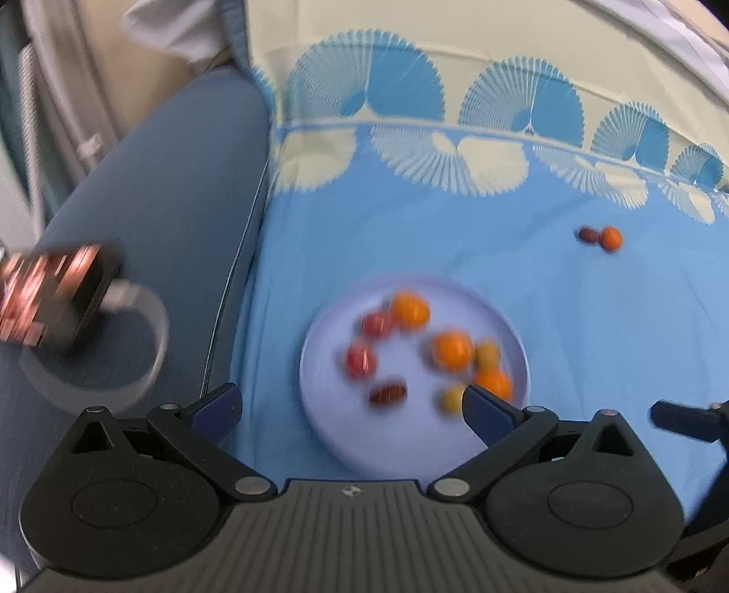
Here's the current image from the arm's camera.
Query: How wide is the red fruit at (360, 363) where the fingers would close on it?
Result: 1.0 in or so.
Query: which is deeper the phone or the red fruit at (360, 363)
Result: The red fruit lies farther out.
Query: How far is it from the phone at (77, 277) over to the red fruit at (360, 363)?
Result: It's about 8.8 in.
